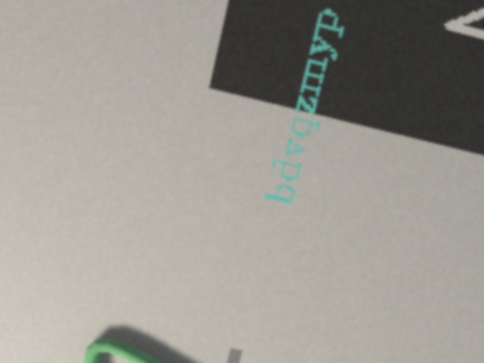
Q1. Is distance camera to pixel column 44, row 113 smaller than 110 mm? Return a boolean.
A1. false

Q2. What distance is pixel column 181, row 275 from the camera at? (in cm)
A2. 23.9

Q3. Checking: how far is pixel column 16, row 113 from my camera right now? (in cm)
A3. 23.1

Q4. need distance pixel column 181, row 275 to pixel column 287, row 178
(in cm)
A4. 4.2

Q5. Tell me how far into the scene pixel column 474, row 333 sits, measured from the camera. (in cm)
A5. 23.6

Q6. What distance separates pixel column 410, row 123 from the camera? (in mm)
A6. 223

